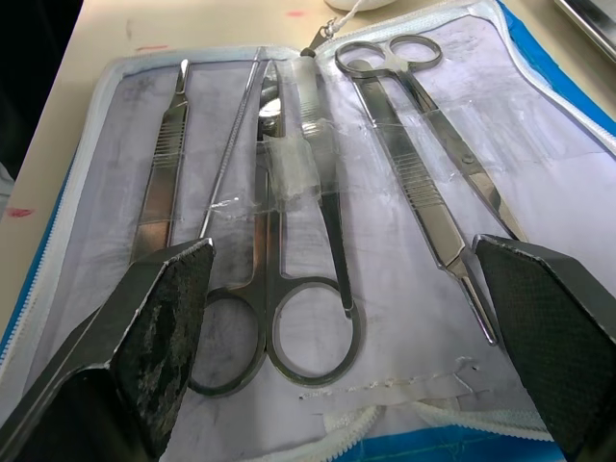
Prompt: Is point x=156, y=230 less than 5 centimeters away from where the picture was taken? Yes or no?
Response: No

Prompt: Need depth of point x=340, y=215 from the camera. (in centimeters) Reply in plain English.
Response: From the lens, point x=340, y=215 is about 10.7 centimeters away.

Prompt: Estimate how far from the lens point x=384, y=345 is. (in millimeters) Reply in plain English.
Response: Relative to the camera, point x=384, y=345 sits at a depth of 88 millimeters.

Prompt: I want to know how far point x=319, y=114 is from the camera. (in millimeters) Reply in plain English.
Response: Point x=319, y=114 sits 133 millimeters from the camera.

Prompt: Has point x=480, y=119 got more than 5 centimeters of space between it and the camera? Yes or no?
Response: Yes

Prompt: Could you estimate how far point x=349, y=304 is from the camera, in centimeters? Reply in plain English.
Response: The range from the camera to point x=349, y=304 is 9.4 centimeters.

